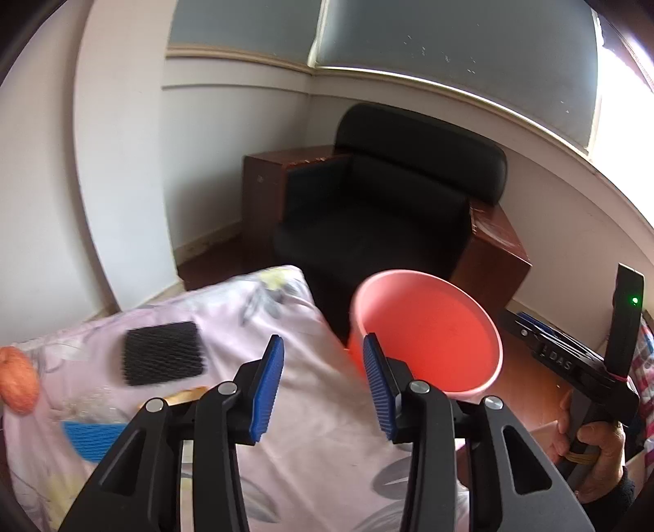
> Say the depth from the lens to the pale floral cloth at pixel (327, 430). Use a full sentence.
Along the camera's viewing axis, the pale floral cloth at pixel (327, 430) is 21.6 cm out.
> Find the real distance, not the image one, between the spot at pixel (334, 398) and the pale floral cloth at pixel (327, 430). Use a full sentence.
The Euclidean distance from the spot at pixel (334, 398) to the pale floral cloth at pixel (327, 430) measures 3.6 cm.
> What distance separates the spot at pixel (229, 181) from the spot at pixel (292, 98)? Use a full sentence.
In the real scene, the spot at pixel (229, 181) and the spot at pixel (292, 98) are separated by 61.0 cm, point to point.
